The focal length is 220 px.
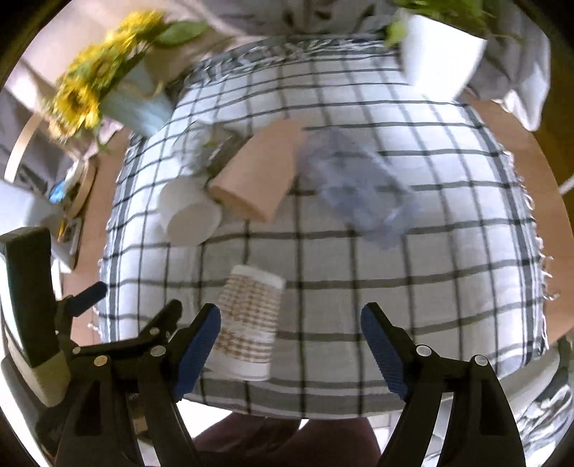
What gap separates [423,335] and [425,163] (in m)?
0.202

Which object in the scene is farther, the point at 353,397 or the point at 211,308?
the point at 353,397

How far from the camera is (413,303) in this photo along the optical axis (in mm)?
194

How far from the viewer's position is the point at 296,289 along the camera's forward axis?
223 mm

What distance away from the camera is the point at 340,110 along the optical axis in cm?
27.4

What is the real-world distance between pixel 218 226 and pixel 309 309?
0.146 metres

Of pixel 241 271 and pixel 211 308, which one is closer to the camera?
pixel 211 308

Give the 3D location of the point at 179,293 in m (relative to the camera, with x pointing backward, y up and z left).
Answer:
(-0.251, -0.059, 0.139)

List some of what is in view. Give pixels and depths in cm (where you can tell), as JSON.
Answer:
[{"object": "white pot", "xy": [441, 53]}, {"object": "clear plastic cup", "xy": [359, 190]}, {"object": "checked cloth", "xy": [412, 287], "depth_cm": 19.9}, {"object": "sunflower vase", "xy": [118, 97]}]

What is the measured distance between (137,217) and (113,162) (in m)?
0.267

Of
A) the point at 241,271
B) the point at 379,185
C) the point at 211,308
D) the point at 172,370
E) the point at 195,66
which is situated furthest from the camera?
the point at 195,66

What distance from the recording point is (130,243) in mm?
293

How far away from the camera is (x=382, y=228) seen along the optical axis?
170 millimetres

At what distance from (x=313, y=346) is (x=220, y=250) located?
15.0 centimetres

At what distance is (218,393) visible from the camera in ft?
0.685

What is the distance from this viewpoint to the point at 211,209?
23.3cm

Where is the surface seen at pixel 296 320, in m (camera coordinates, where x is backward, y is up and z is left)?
(-0.215, -0.074, -0.006)

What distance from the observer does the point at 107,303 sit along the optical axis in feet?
0.912
